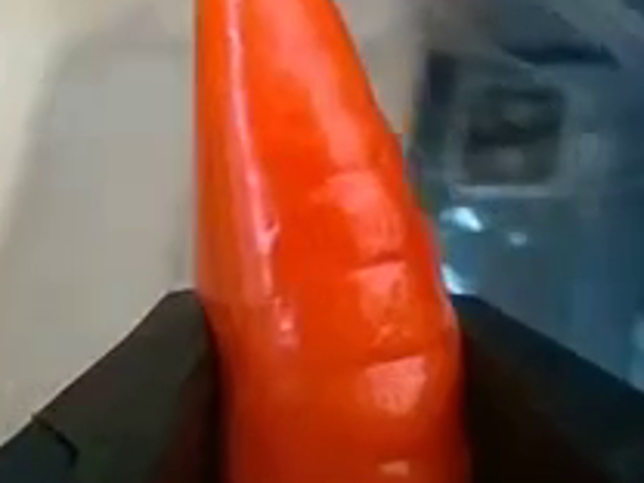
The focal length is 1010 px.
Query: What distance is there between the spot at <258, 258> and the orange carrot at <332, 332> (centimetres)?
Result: Just about 0.9 centimetres.
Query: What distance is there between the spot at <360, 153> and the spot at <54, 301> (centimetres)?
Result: Just about 18.7 centimetres.
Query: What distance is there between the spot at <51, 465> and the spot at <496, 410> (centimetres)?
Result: Just about 3.6 centimetres.
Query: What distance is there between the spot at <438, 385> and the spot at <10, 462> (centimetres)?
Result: Just about 3.7 centimetres.
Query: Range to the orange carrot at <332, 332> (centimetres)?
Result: Looks like 8.6 centimetres.
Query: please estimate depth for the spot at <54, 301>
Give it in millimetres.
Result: 261 millimetres, roughly.
